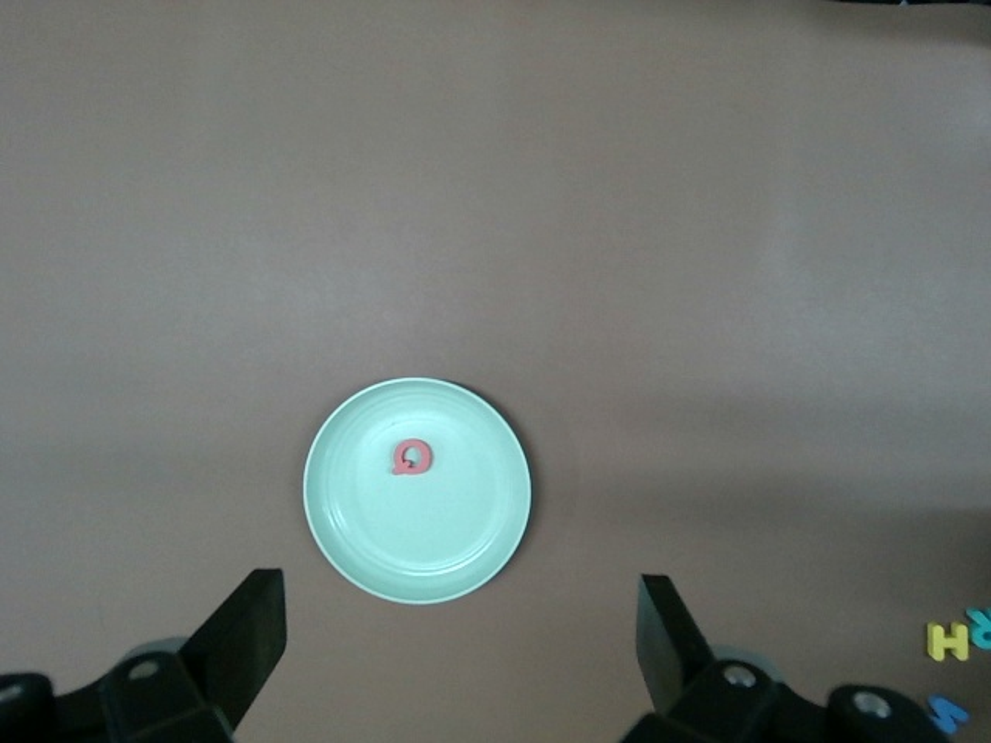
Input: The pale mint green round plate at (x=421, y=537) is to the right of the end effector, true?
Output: No.
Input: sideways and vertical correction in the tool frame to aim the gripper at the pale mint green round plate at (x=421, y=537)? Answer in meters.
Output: 0.061m to the left, then 0.115m down.
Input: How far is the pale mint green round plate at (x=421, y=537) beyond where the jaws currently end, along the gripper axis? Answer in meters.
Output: 0.369m.
